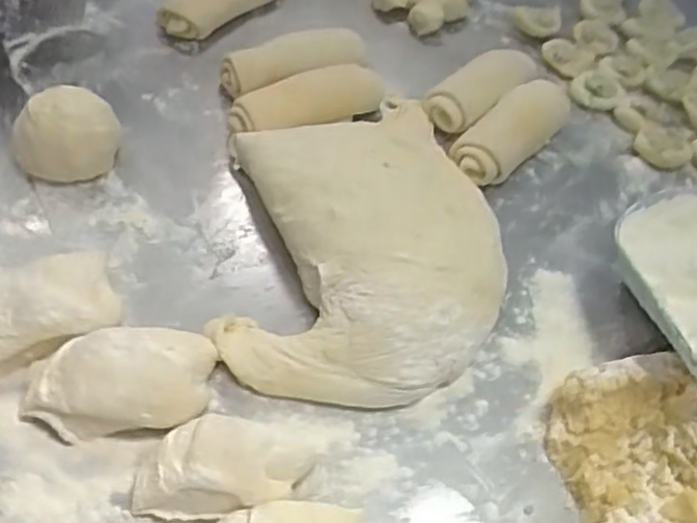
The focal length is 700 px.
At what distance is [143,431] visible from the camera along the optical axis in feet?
1.561

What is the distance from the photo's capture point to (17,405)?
475 millimetres

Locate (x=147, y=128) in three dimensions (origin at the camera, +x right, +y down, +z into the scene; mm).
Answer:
(-193, -128, 673)

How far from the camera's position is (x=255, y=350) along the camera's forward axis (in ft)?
1.641

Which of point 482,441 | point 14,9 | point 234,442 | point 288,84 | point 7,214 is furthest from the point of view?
point 14,9

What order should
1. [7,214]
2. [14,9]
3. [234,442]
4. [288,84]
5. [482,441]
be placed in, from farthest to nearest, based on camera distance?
[14,9]
[288,84]
[7,214]
[482,441]
[234,442]

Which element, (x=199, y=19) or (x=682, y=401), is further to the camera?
(x=199, y=19)

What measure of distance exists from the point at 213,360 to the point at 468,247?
0.681 ft

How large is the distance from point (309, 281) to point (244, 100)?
212 millimetres

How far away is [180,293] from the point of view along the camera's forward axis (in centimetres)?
54.2

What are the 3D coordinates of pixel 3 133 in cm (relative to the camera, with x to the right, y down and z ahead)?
(-30.1, -11.2, 61.1)

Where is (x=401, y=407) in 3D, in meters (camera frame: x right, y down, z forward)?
(0.038, 0.104, 0.499)

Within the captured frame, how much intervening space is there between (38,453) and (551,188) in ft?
1.533

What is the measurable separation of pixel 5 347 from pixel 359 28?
50.5 centimetres

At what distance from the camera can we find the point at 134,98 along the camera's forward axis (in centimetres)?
67.7

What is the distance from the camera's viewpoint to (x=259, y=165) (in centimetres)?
58.1

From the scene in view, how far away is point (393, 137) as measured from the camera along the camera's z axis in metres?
0.601

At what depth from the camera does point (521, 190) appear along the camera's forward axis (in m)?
0.630

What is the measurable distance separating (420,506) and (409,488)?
0.014 metres

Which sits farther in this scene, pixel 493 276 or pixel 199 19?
pixel 199 19

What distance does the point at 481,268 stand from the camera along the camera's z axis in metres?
0.533

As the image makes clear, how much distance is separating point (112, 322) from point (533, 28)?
1.758 feet

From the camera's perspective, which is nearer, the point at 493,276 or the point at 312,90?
the point at 493,276
